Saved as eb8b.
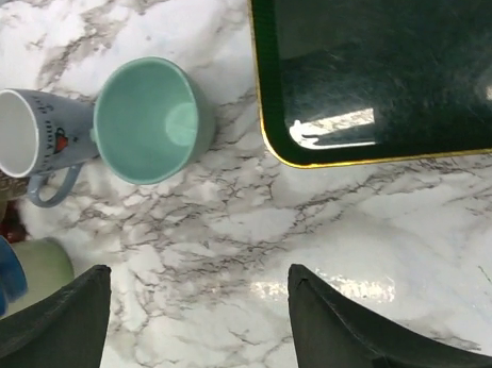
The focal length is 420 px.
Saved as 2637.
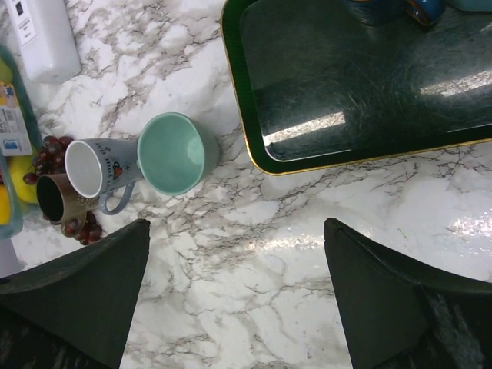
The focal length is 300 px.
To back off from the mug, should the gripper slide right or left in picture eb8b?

right

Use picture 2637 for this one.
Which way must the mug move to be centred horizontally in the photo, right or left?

right

